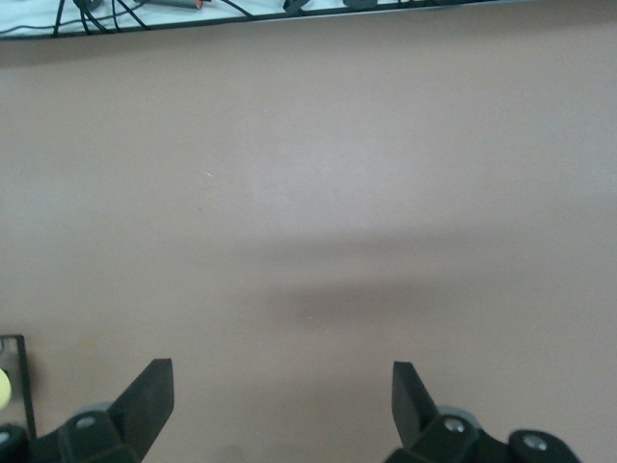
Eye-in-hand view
Guess how far the point at x=550, y=36 is from the lens.
about 504 mm
Tell me how far into the scene the point at x=258, y=269 sits, measured from the camera.
about 557 mm
please estimate depth for the point at x=219, y=305
about 565 mm
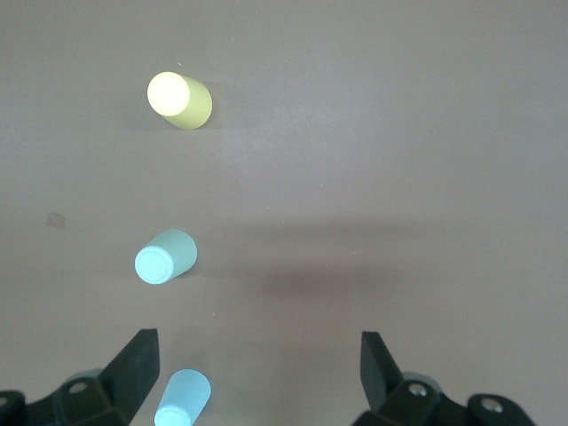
Guess how far the point at x=529, y=370 is from the lens.
about 565 mm
Tell me how far into the scene the point at x=202, y=158 sits, measured from the camera.
about 541 mm
please estimate depth for the point at x=163, y=272
about 482 mm
